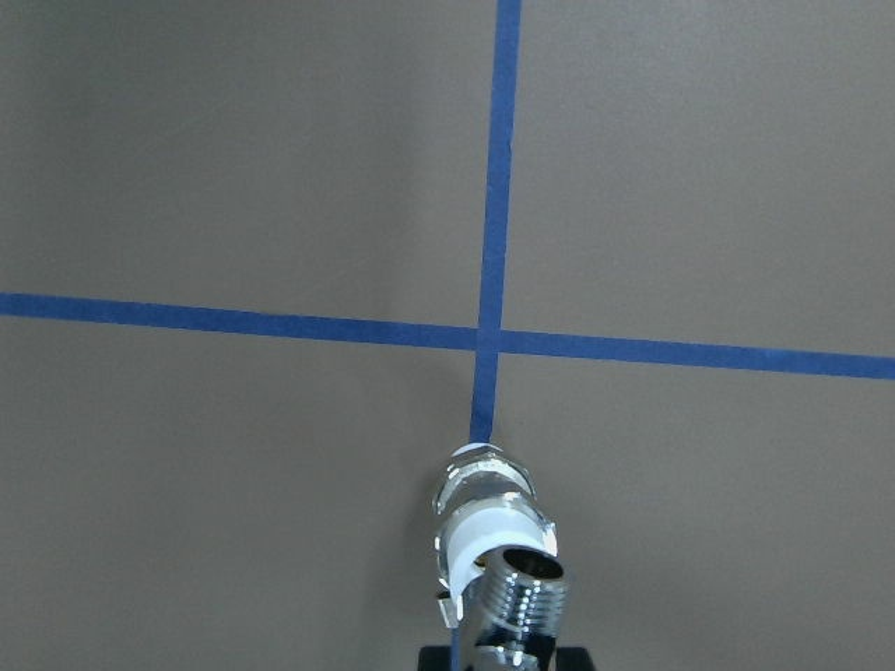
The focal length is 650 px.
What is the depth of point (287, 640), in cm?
29.6
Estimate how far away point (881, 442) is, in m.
0.287
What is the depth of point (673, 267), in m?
0.279
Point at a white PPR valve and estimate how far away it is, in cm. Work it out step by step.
Pixel: (485, 509)
Edges: (435, 538), (551, 522)
Apparent size = sqrt((551 - 435)**2 + (538 - 522)**2) = 117 px
Physical size ~ 3.9 cm
Depth = focal length * physical size / apparent size = 650 * 3.9 / 117 = 21.7 cm
